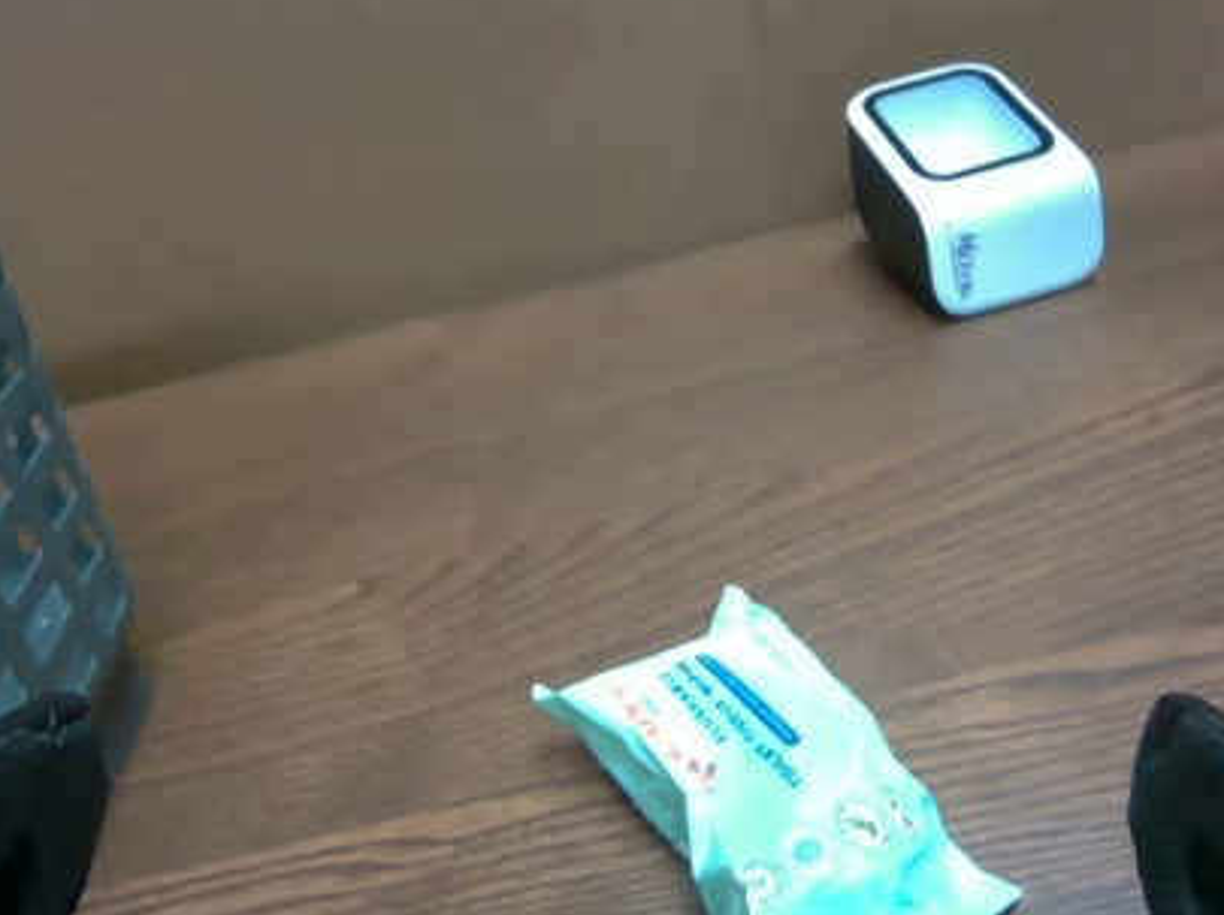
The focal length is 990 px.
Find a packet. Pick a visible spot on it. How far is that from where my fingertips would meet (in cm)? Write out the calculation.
Where the fingertips would meet: at (593, 749), depth ~ 9.5 cm
Packet: at (729, 732), depth ~ 26.1 cm
Forward = object depth - fingertip depth = 26.1 - 9.5 = 16.6 cm
Right of the fingertips ~ 3.5 cm
Down from the fingertips ~ 5.4 cm
Distance = sqrt(forward**2 + right**2 + down**2) = sqrt(16.6**2 + 3.5**2 + 5.4**2) = 17.8 cm
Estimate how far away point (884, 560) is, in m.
0.347
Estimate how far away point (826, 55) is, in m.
0.581
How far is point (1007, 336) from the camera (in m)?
0.457
